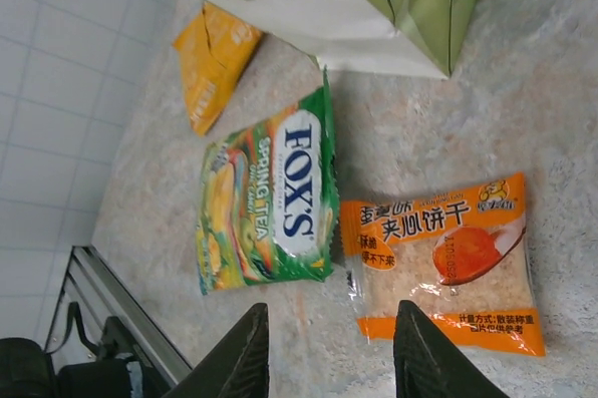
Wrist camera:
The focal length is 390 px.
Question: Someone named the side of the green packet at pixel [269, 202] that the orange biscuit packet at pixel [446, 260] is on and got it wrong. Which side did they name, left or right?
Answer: Left.

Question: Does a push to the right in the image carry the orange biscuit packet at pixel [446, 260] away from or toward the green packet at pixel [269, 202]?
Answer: Away from.

